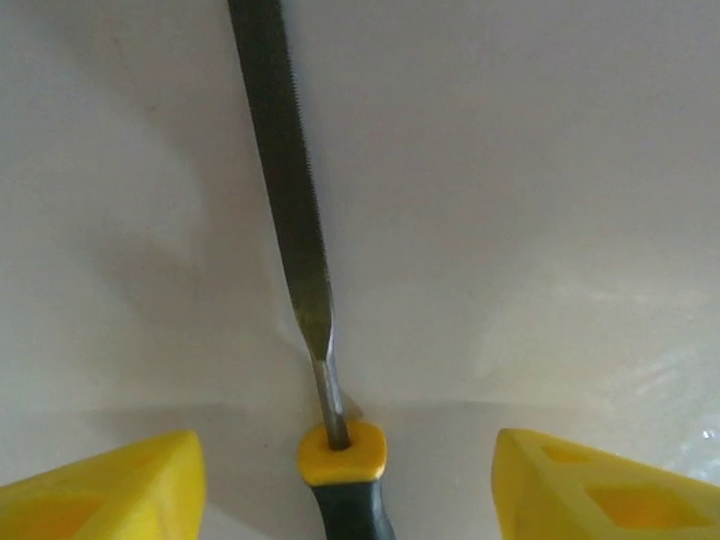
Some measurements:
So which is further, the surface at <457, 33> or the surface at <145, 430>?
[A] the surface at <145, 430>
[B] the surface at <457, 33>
A
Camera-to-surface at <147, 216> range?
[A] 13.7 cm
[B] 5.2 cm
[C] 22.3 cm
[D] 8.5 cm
D
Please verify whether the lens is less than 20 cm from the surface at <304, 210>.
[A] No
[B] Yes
B
